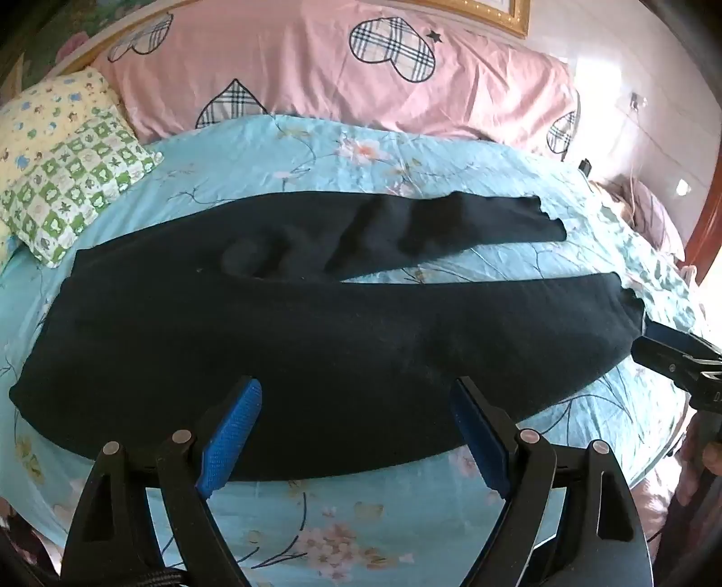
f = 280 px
Input: If you measured straight from point [166, 337] to point [391, 86] with a ruler, what would you get, in mm? Roughly is fine. Digits only.
Output: 618
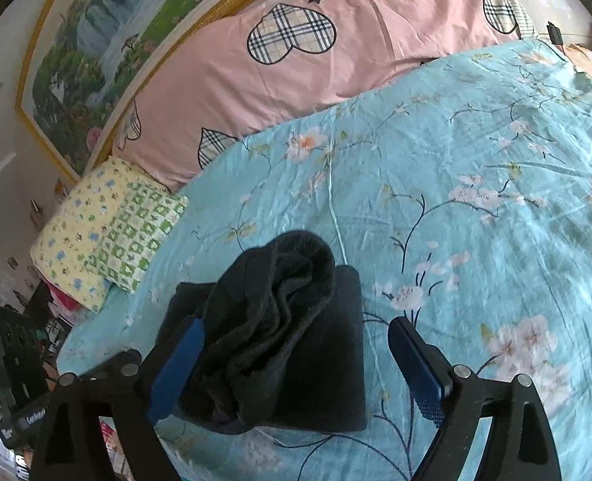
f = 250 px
Input: If you measured straight from point [404, 318] to point [265, 456] with a ruler, what would you get, in mm? Roughly is fine. Digits only.
Output: 153
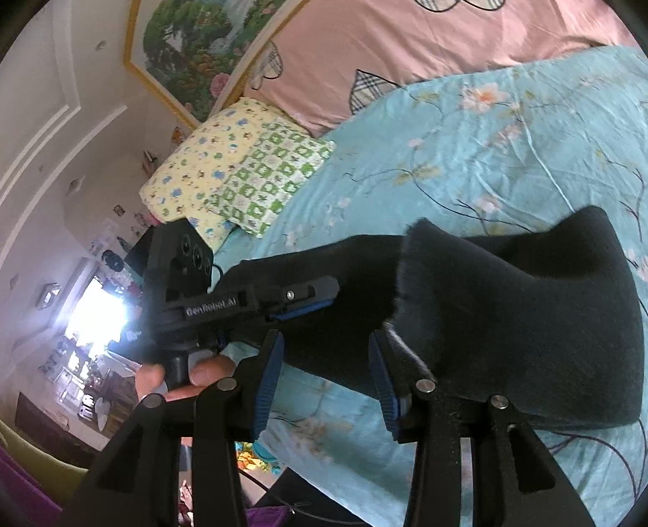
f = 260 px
Input: If you measured straight from point [260, 60] to point [328, 115] with a ruler, what would you get, in mm? Roughly is fine. Digits only.
Output: 301
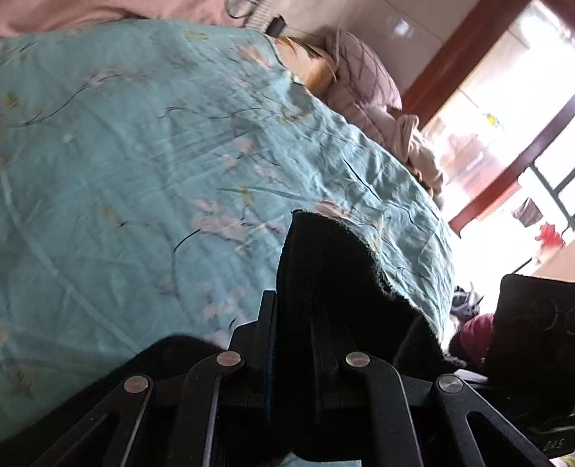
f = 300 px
Input: If you measured straight from point [69, 381] to point [154, 37] with a ruler, what would you get, in mm? Roughly is fine. Digits only.
Output: 502
